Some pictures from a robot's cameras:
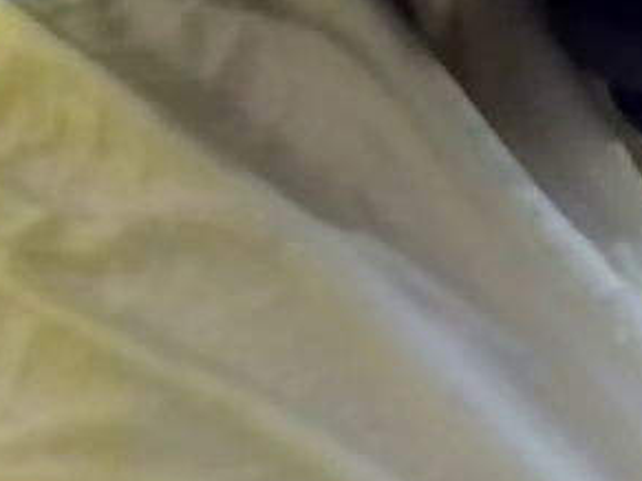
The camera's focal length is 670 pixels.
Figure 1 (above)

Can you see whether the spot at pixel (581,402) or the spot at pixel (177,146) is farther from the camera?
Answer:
spot at pixel (177,146)
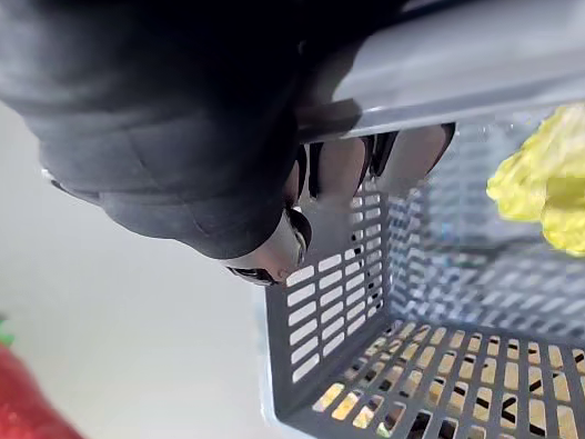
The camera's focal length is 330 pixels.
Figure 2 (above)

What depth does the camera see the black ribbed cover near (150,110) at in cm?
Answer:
5
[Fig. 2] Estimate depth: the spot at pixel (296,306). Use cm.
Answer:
24
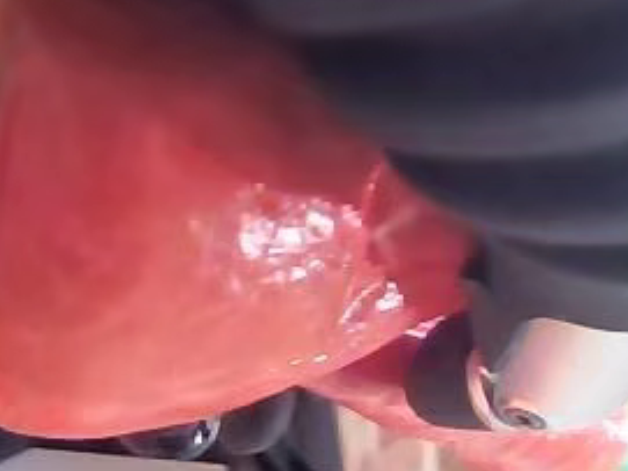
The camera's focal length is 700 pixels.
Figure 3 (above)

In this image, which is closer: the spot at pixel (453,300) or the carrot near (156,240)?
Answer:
carrot near (156,240)
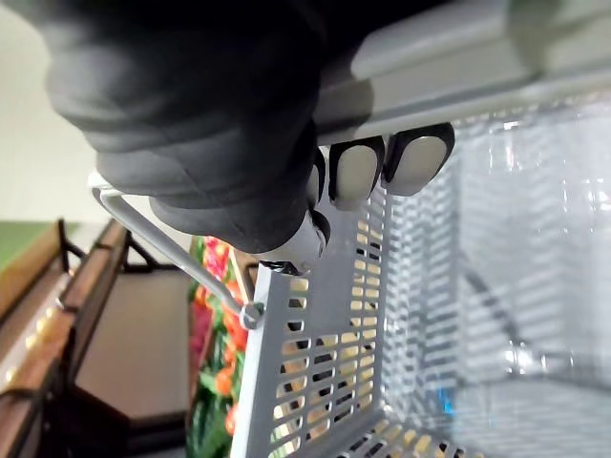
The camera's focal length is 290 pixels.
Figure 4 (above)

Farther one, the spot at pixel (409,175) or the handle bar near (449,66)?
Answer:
spot at pixel (409,175)
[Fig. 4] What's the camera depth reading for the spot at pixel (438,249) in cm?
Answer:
29
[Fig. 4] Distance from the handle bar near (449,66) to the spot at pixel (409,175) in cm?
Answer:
4
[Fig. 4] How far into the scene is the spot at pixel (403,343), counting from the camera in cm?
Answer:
29
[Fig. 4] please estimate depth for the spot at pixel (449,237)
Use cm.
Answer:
28
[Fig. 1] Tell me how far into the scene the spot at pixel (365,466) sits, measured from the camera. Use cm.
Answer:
8
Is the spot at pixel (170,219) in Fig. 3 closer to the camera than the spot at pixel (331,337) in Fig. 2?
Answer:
Yep
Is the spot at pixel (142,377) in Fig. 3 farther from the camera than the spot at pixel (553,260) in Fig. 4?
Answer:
Nope
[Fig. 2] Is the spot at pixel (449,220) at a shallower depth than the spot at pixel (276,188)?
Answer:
Nope
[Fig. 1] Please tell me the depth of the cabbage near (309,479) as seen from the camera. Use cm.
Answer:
8
